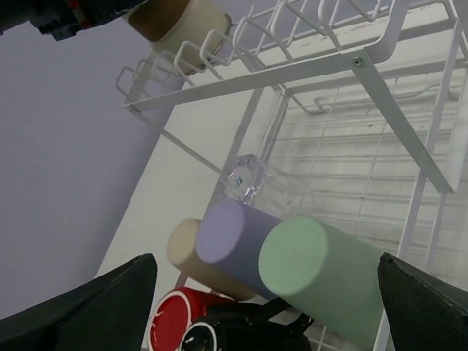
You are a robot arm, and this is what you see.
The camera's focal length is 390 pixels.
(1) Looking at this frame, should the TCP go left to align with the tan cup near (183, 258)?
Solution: yes
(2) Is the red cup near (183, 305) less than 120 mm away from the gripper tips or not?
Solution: no
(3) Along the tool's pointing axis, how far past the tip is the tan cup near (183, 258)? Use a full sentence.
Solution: The along-axis distance from the fingertips to the tan cup near (183, 258) works out to 124 mm.
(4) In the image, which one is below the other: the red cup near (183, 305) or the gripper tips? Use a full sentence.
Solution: In the image, the red cup near (183, 305) is below the gripper tips.
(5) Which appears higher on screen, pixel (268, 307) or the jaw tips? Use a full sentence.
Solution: In the 2D image, the jaw tips appear higher than pixel (268, 307).
